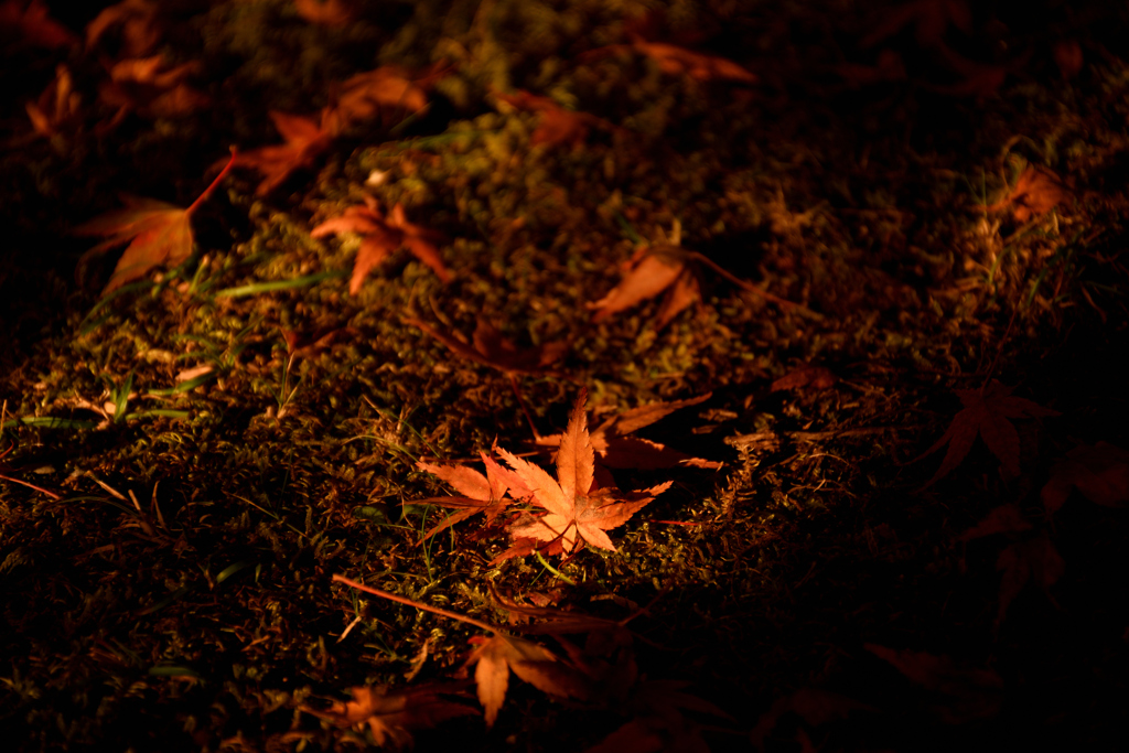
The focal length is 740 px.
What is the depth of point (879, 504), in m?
0.201
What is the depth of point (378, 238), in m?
0.268
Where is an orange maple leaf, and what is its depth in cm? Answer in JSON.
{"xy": [638, 448], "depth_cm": 20.7}
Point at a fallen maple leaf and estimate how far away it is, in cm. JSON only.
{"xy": [501, 658], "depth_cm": 17.5}
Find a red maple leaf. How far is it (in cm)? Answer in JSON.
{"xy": [572, 497], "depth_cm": 19.0}
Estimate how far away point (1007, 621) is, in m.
0.174
